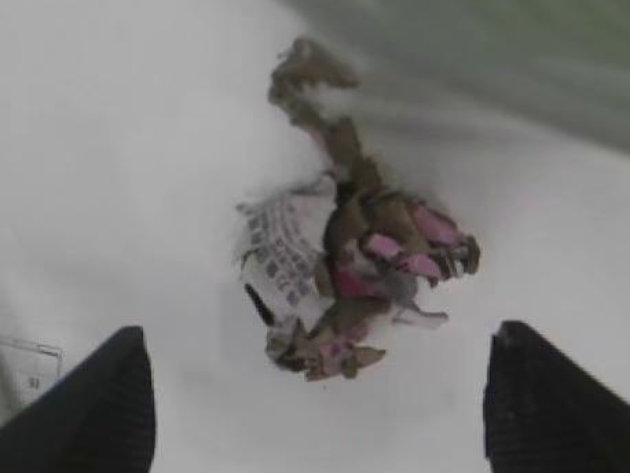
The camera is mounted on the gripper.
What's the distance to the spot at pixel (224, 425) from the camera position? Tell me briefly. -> 17.1 cm.
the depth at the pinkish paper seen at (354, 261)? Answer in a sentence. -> The camera is 13.1 cm from the pinkish paper seen at (354, 261).
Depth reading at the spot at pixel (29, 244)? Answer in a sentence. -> It's 15.5 cm away.
